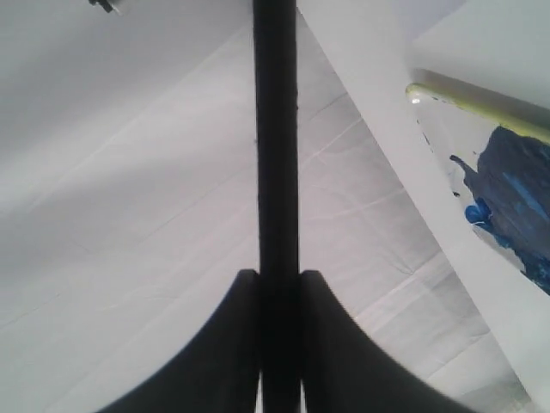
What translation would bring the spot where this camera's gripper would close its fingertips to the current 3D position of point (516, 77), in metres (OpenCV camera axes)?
(0.121, -0.088, 0.098)

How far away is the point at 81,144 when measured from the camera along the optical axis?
24.10 inches

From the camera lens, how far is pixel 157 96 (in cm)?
59.6

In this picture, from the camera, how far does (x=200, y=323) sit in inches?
30.45

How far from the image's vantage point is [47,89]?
57.1 centimetres

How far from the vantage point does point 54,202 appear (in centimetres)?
64.1

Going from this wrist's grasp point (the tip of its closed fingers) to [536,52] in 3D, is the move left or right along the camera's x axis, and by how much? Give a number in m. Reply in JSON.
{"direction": "right", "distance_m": 0.116}

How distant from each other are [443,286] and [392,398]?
33.37 inches

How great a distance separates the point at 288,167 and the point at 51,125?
589 mm

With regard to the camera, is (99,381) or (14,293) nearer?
(14,293)

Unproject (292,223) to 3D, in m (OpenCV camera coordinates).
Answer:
(0.004, 0.009, 0.102)

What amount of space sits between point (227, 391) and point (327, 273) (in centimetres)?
72.0

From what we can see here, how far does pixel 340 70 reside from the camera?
54.2cm

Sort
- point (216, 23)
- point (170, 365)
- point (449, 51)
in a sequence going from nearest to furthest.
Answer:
point (170, 365), point (449, 51), point (216, 23)

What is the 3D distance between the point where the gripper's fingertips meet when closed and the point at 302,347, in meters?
0.019

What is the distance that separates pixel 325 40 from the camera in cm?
51.8

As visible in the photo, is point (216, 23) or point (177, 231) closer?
point (216, 23)

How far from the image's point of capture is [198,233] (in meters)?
0.703

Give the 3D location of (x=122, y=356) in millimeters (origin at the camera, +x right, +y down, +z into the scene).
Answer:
(-277, 308, 778)

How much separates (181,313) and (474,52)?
0.662 m

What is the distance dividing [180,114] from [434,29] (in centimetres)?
42.3

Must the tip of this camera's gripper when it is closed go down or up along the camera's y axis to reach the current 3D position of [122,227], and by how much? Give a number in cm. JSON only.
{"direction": "down", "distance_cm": 3.2}

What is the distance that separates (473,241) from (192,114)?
409 mm

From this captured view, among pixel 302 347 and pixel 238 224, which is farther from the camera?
pixel 238 224

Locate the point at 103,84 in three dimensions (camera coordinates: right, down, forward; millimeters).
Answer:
(-232, -139, 578)

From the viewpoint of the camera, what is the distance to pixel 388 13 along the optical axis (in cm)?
30.8

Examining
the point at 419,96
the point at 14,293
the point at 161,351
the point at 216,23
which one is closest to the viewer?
the point at 419,96
